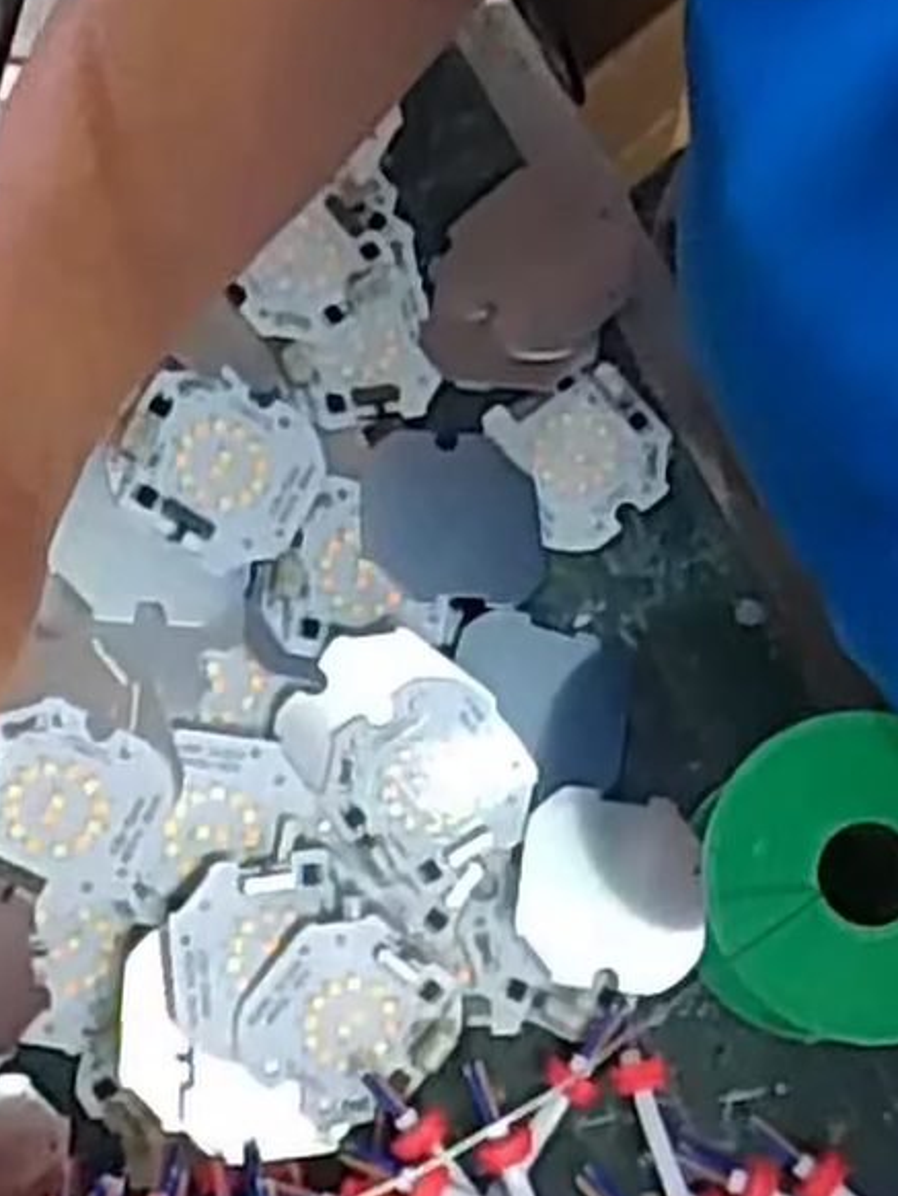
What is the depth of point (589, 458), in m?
0.430
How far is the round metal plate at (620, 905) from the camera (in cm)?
40.4
